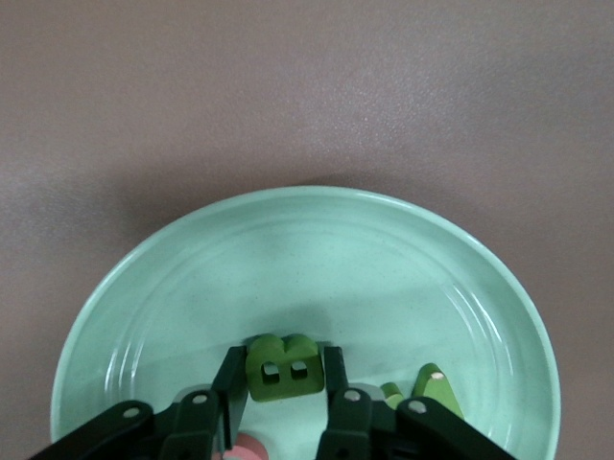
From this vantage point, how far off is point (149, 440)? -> 4.1 inches.
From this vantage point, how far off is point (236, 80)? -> 5.7 inches.
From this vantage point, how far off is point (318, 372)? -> 5.8 inches.
